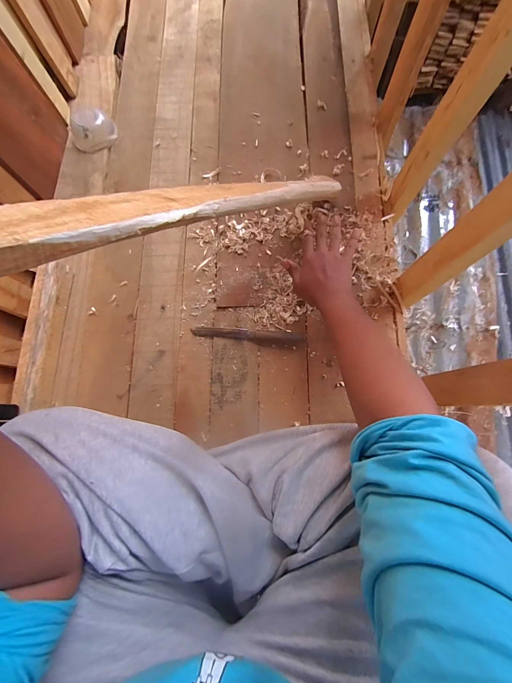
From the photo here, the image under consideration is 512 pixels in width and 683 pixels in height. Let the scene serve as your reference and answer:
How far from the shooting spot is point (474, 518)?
0.640 feet

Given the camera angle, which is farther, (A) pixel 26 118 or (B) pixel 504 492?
(A) pixel 26 118

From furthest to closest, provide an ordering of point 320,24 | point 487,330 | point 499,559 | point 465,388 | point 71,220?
point 487,330
point 320,24
point 465,388
point 71,220
point 499,559

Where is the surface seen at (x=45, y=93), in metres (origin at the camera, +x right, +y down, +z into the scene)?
(-0.423, -0.497, 0.592)

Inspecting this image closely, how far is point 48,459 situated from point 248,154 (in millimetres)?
650

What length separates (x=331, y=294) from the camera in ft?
1.480

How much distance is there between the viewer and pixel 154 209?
270 mm

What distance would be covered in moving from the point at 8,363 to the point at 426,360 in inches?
45.61

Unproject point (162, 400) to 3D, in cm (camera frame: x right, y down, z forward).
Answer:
(-16.9, 10.7, 53.3)

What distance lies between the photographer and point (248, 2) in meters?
0.748

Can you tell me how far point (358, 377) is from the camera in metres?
0.346

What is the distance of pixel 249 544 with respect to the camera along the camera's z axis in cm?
35.3

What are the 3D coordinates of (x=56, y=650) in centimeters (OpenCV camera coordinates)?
(-19.5, 30.2, 28.9)

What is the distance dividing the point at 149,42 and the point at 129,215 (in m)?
0.795

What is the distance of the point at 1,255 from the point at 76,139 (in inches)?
25.45

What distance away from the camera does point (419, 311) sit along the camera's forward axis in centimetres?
105.9

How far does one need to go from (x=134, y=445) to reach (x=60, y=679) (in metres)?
0.214

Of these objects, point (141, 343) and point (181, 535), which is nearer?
point (181, 535)

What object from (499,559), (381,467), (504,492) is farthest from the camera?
(504,492)

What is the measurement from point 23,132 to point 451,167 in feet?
4.132

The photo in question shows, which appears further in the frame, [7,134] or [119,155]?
[119,155]

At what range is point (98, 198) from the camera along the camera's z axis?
25.3 centimetres

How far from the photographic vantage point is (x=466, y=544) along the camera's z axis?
181mm
